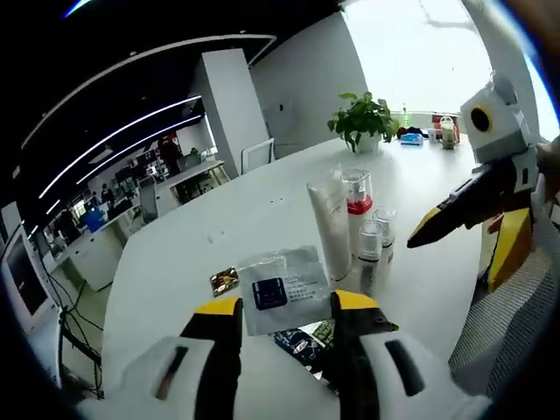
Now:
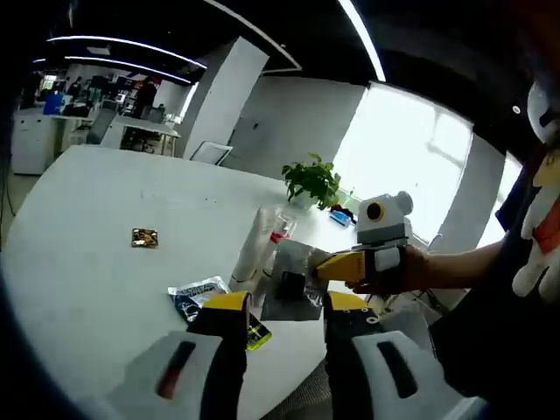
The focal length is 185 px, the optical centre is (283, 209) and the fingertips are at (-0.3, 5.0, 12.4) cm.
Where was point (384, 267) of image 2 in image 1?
[522, 184]
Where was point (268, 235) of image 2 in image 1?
[343, 211]
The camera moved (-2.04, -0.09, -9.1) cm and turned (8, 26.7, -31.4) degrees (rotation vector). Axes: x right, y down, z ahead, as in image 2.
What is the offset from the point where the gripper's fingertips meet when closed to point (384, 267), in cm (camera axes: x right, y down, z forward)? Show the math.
Match in image 1: (522, 184)
Lens distortion: too large to triangulate
Estimated depth ≈ 16.0 cm
Right of the camera ≈ 10.2 cm
Down from the camera ≈ 5.9 cm
From the fingertips = (right, down, depth) - fingertips = (10.2, 5.9, 16.0) - (-0.3, 5.0, 12.4) = (10.5, 0.9, 3.6) cm
Is that point where the fingertips would close? no
